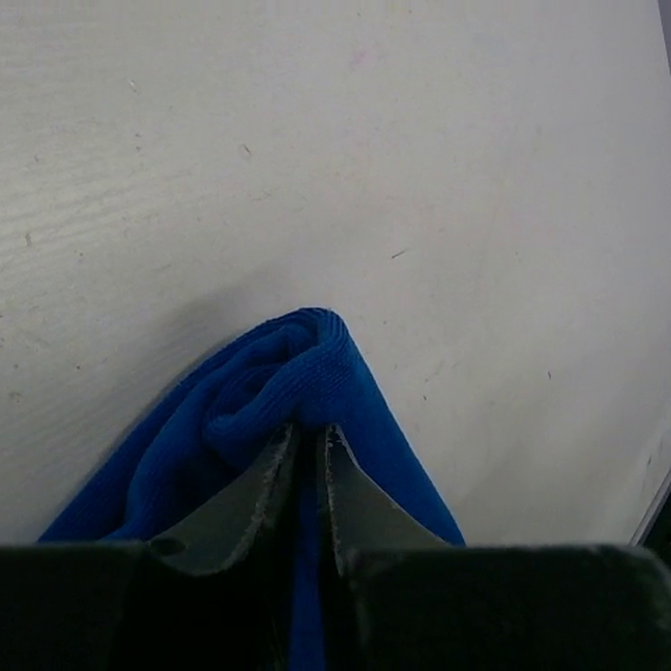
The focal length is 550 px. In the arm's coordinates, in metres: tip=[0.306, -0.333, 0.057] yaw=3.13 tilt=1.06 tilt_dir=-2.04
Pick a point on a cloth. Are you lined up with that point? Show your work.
Cloth: pixel (263, 399)
Going straight down, the gripper lands at: (228, 417)
Gap right in the picture ~ -0.015 m (measured parallel to the ground, though from here the point appears right of the landing spot)
Gap up in the picture ~ 0.009 m
Picture right, in the arm's axes = (cos(yaw), sin(yaw)) = (cos(3.13), sin(3.13)) = (-1.000, 0.012)
Picture up, in the arm's axes = (-sin(yaw), cos(yaw)) = (-0.012, -1.000)
Move = gap right * picture right + gap up * picture up = -0.015 * (-1.000, 0.012) + 0.009 * (-0.012, -1.000) = (0.015, -0.009) m
Target = tip + move = (0.306, -0.333) + (0.015, -0.009) = (0.321, -0.342) m
Distance to move = sqrt(0.015**2 + (-0.009)**2) = 0.017 m
Lined up (within 0.02 m)? 0.017 < 0.02, so yes
